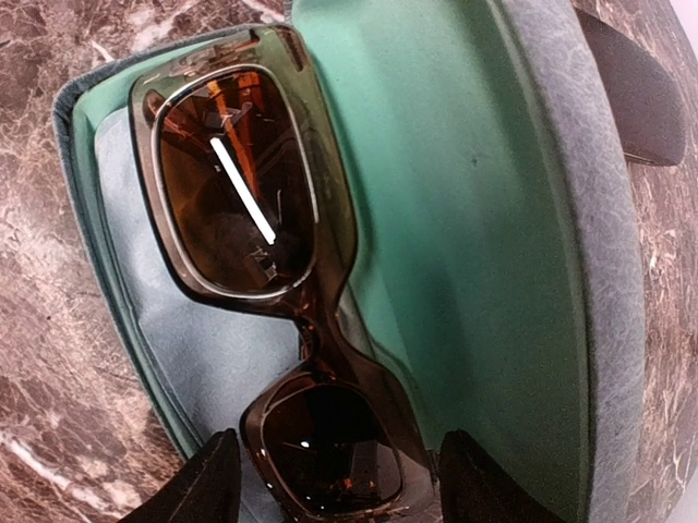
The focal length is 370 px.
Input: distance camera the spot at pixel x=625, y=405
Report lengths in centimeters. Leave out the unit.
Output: 4.2
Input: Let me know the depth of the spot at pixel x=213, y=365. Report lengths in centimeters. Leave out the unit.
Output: 9.3
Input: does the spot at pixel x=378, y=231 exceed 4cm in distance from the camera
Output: Yes
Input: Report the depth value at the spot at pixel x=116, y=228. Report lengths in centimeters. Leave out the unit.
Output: 8.3
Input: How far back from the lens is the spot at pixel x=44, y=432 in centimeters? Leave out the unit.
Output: 8.5
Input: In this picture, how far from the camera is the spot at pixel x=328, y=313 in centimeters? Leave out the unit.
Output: 8.4
